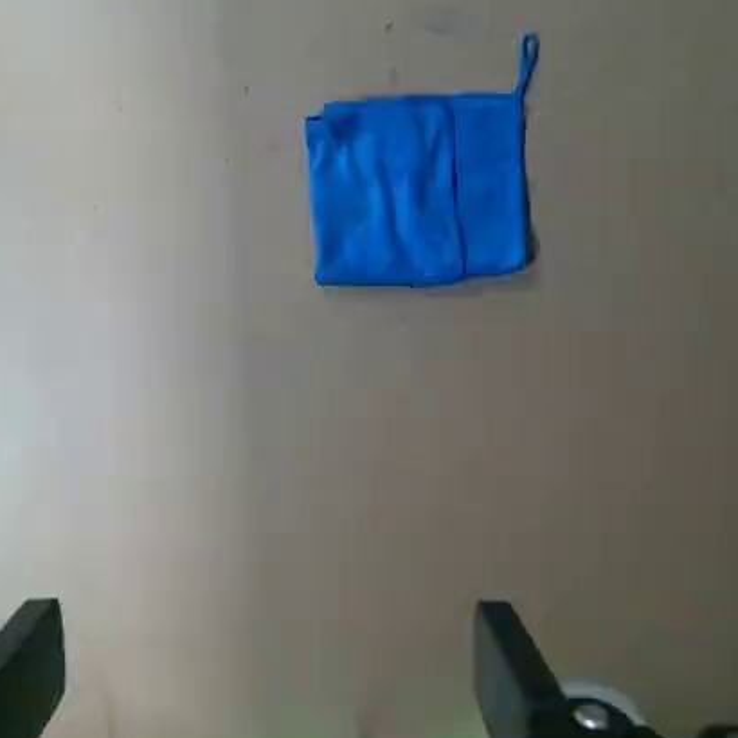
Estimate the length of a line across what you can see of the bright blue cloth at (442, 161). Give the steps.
Actual size ≈ 17.0 cm
Opposite edges: (308, 172), (522, 156)
Size in the image = √((522 - 308)² + (172 - 156)²) = 215 px
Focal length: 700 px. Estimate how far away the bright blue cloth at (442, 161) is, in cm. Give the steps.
Distance from the camera = focal length · actual size / size in the image = 700 · 17.0 / 215 = 55.3 cm
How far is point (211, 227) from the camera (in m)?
0.572
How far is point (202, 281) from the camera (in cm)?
58.0
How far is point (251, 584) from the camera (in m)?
0.623
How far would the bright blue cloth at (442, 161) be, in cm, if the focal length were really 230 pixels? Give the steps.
Distance from the camera = focal length · actual size / size in the image = 230 · 17.0 / 215 = 18.2 cm
